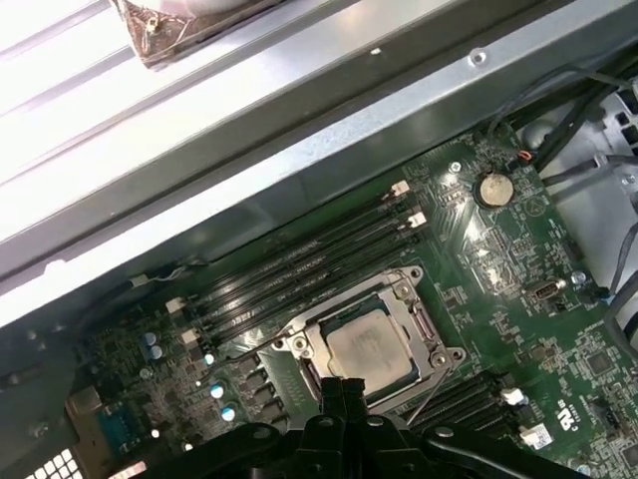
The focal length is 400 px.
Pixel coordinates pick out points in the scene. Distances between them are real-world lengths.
| dist the spot at pixel column 348, row 361 to the spot at pixel column 396, row 53 | 7.1 inches |
| estimated depth of the spot at pixel column 373, row 187 | 9.6 inches |
| the spot at pixel column 88, row 139 z-depth | 10.8 inches |
| the spot at pixel column 484, row 109 camera distance | 8.5 inches |
| estimated depth of the spot at pixel column 348, row 361 | 9.2 inches |
| the spot at pixel column 51, row 350 distance to camera | 7.4 inches |
